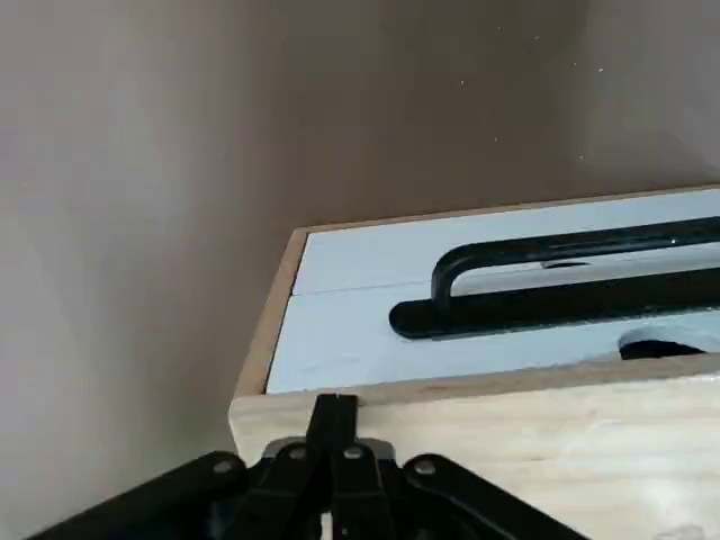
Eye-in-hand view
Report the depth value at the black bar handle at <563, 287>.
20.1 centimetres.
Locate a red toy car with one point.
The camera can't see the red toy car from here.
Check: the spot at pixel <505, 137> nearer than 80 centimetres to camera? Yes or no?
Yes.
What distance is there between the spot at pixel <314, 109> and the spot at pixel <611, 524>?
29.3 centimetres.
